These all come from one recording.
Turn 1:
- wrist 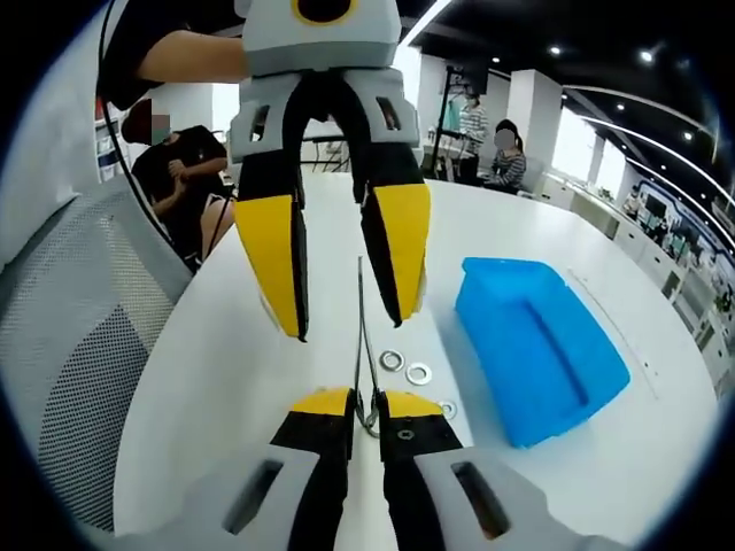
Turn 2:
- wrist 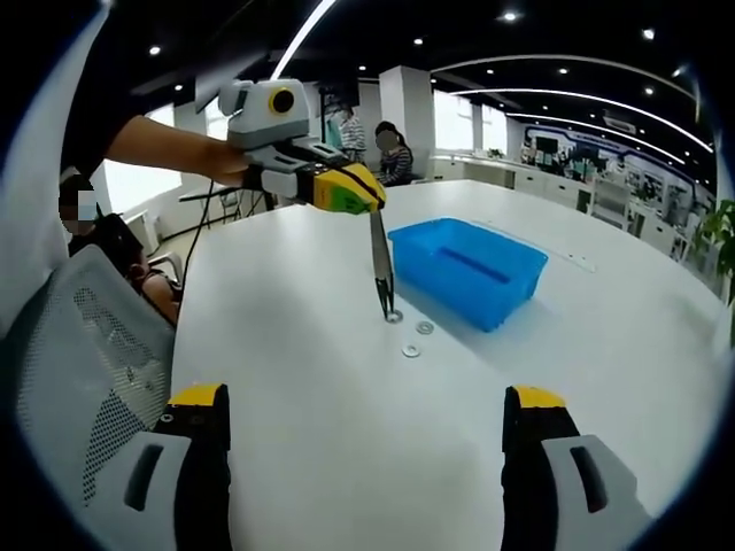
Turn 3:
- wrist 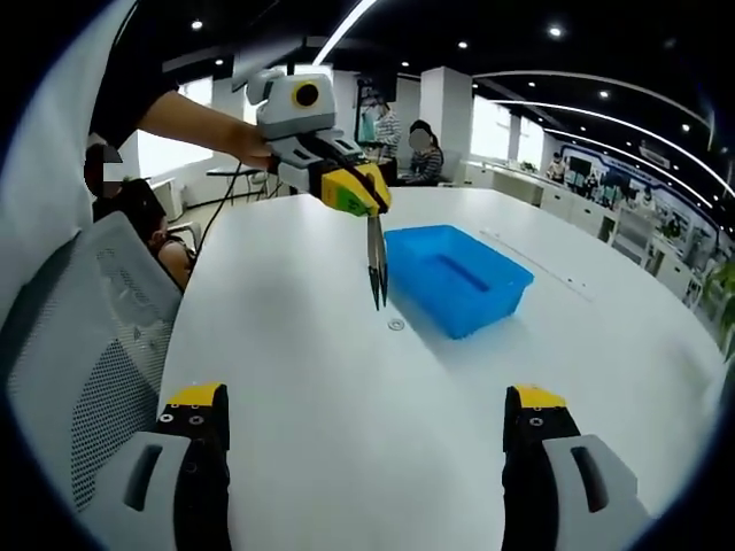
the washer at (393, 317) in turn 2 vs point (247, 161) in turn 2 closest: point (247, 161) in turn 2
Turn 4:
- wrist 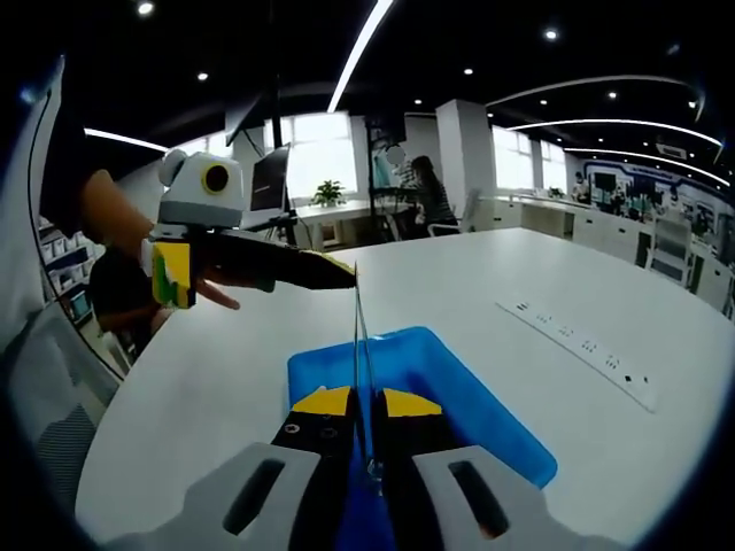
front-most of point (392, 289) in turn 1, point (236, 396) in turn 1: point (392, 289) in turn 1
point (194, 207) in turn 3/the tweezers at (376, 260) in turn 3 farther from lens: point (194, 207) in turn 3
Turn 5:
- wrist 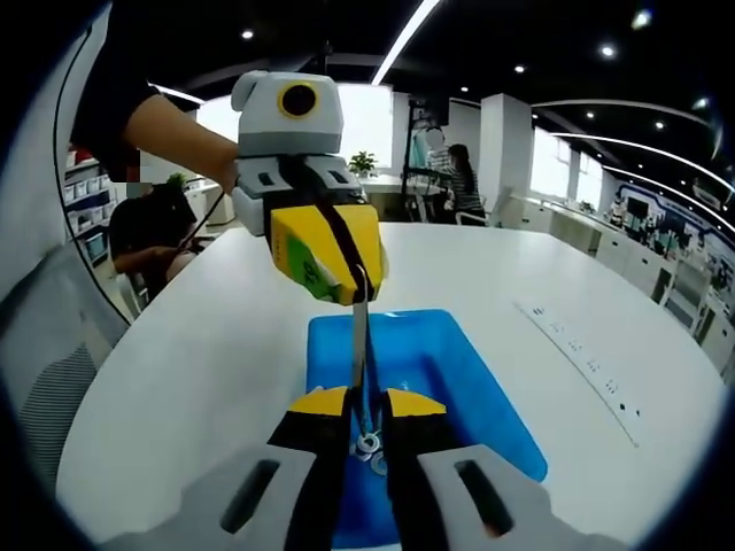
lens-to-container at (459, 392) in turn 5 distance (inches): 7
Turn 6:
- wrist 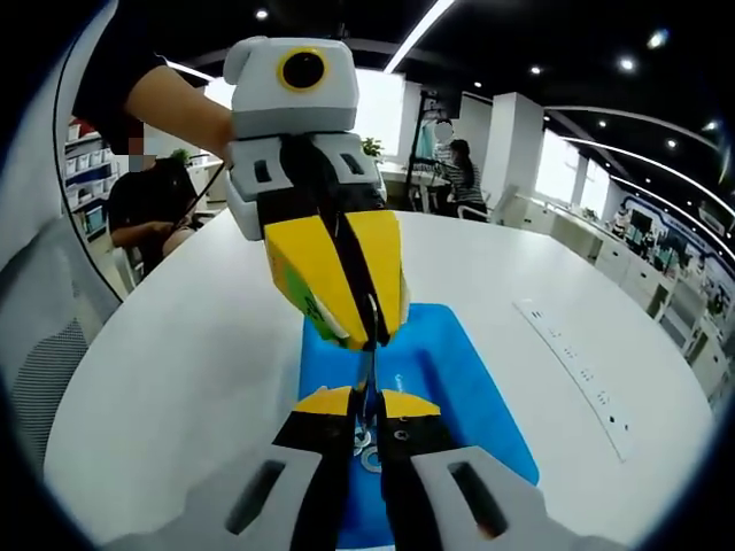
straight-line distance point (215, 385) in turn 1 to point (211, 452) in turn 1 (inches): 2
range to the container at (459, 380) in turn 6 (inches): 6
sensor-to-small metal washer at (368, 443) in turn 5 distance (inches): 5
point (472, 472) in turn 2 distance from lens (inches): 4
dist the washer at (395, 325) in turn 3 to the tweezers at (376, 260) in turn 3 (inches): 3
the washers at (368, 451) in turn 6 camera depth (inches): 5
